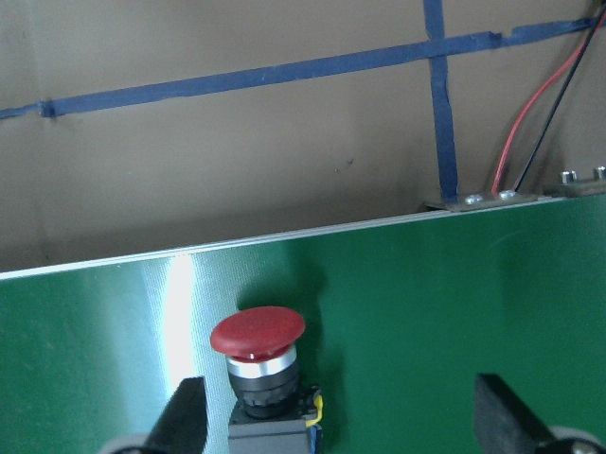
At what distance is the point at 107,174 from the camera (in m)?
0.274

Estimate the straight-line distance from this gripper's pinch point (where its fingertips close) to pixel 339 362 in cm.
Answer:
4.2

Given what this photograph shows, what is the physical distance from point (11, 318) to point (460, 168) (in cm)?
24.9

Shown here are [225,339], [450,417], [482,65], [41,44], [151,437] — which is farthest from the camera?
[41,44]

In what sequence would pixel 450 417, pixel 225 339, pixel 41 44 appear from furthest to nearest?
pixel 41 44 → pixel 450 417 → pixel 225 339

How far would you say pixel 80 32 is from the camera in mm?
267

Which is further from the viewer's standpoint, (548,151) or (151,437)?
(548,151)

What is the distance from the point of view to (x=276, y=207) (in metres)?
0.266

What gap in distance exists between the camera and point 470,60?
248 mm

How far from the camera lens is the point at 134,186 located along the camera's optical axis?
273 millimetres

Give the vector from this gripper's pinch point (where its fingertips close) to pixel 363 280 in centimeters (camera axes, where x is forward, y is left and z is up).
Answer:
(3.6, -1.4, 3.4)

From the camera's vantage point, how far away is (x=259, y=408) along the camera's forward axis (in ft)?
0.593

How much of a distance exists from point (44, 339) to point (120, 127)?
0.130 meters

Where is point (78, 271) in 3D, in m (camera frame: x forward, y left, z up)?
(0.207, 0.107, -0.021)

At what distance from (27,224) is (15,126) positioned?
63mm

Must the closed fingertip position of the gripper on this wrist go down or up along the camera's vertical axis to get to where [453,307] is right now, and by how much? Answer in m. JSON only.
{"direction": "up", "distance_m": 0.022}

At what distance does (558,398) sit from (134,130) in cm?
26.6

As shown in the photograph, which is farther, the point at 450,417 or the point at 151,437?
the point at 450,417

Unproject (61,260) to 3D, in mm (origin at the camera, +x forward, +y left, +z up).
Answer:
(282, 156, -22)

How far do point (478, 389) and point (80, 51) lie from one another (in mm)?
281

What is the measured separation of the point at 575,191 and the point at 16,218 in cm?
31.4

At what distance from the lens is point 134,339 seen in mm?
209

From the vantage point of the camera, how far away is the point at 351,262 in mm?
195

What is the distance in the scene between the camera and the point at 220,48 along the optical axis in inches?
10.25

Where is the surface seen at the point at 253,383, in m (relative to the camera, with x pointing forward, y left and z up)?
(0.177, 0.021, -0.063)

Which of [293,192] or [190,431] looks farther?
[293,192]

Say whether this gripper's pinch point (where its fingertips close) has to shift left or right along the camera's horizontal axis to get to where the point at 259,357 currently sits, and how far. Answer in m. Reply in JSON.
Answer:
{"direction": "left", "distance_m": 0.030}
